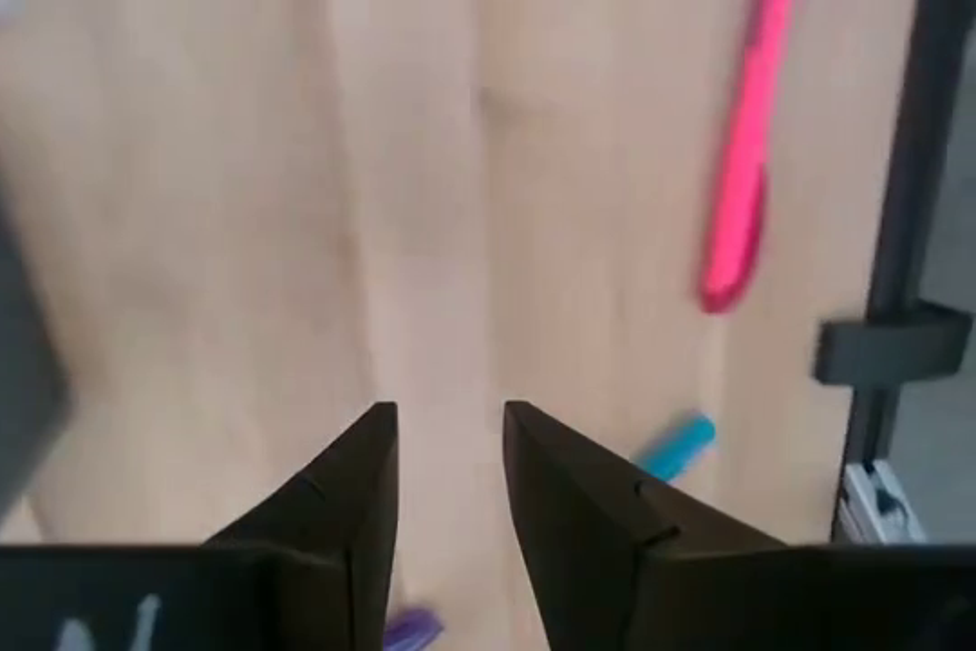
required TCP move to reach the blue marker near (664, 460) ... 4 inches right, 3 inches down, 4 inches forward.
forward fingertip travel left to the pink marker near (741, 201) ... 4 inches.
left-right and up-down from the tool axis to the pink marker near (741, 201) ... 4 inches right, 1 inch up.
